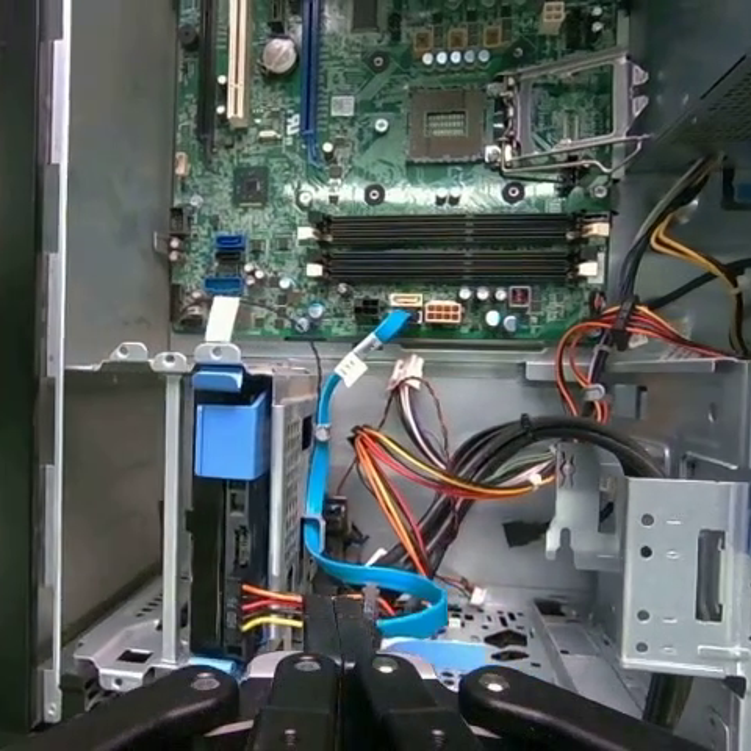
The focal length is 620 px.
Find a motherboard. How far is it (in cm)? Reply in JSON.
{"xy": [413, 155], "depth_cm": 34.2}
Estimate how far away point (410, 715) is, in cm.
9.5
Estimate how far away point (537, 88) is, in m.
0.33
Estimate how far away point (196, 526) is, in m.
0.23
